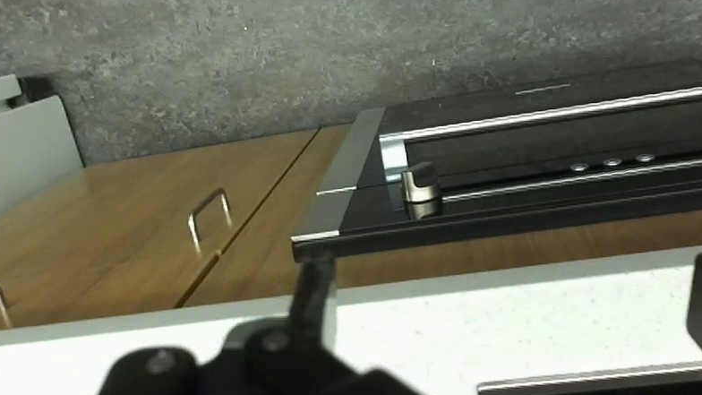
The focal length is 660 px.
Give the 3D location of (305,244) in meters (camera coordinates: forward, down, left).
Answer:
(0.599, 0.043, 0.041)

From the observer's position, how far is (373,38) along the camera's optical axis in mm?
1255

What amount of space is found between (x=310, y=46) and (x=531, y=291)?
0.944m

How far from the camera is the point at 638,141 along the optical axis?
0.655 meters

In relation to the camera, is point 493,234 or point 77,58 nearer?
point 493,234

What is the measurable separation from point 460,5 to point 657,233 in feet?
2.649

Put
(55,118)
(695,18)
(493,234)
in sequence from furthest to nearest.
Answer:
1. (55,118)
2. (695,18)
3. (493,234)

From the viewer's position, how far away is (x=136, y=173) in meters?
1.190

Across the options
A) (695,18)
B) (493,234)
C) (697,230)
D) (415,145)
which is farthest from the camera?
(695,18)

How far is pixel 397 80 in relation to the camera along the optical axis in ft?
4.175

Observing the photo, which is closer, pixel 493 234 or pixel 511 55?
pixel 493 234

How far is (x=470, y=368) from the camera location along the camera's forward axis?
0.442m

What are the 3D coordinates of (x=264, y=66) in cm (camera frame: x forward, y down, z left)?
(130.1, -25.8, 16.9)

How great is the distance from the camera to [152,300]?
0.577 metres

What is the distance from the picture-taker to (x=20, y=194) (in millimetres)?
1189

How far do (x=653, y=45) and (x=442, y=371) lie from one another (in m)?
0.979

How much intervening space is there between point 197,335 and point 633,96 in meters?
0.501

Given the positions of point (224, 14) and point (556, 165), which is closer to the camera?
point (556, 165)

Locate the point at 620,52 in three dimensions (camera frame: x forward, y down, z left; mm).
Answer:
(1200, -271, -502)

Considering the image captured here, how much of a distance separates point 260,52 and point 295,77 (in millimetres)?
84

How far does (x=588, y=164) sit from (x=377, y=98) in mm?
703

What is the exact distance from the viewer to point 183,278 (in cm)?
61.6

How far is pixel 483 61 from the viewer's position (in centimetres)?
123.9
